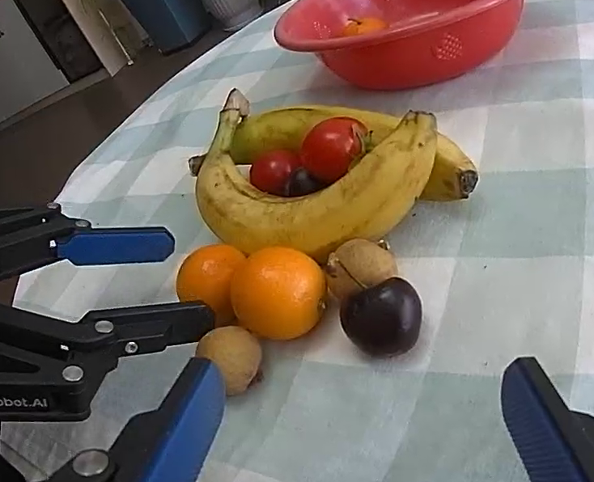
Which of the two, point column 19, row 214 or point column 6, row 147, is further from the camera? point column 6, row 147
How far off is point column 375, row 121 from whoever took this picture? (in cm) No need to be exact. 24 cm
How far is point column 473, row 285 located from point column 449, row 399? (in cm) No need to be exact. 5 cm
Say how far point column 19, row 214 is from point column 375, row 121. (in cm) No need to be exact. 18 cm
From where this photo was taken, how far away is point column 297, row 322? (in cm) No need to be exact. 19 cm
